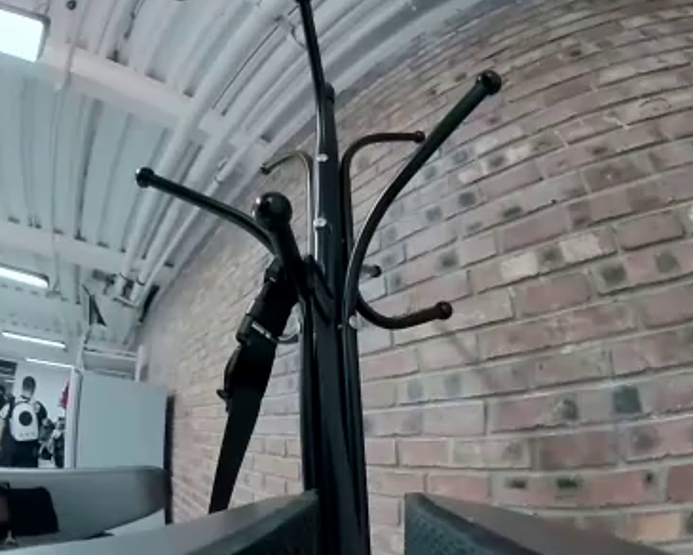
**Question:** I want to know how far the strap at (x=253, y=373) is from the camera. Reply in plain English.
**Answer:** The camera sees the strap at (x=253, y=373) at a depth of 16.7 cm.

**Question:** Depth reading at the surface at (x=509, y=162)? Reply in plain English.
**Answer:** Measured from the camera, the surface at (x=509, y=162) is 52.7 cm away.

**Question:** If I'm looking through this camera, how far away is the surface at (x=150, y=265)? Reply in plain English.
**Answer:** The surface at (x=150, y=265) sits 218.8 cm from the camera.

**Question:** Determine whether the surface at (x=437, y=213) is positioned farther from the camera than the surface at (x=595, y=360). Reply YES or NO.
**Answer:** YES

**Question:** What's the range from the camera to the surface at (x=488, y=360)? Reply in plain English.
**Answer:** The camera is separated from the surface at (x=488, y=360) by 41.8 cm.

**Question:** I'm wondering how far the surface at (x=150, y=265) is from the strap at (x=253, y=373). Reply in plain English.
**Answer:** The distance from the strap at (x=253, y=373) to the surface at (x=150, y=265) is 256.9 cm.

**Question:** So how far is the surface at (x=595, y=360) from the surface at (x=488, y=360)? Reply in plain English.
**Answer:** Between the surface at (x=595, y=360) and the surface at (x=488, y=360), the distance is 16.1 cm.

**Question:** i need the depth for the surface at (x=171, y=441)
Reply in plain English.
**Answer:** The estimated depth of the surface at (x=171, y=441) from the camera is 135.8 cm.

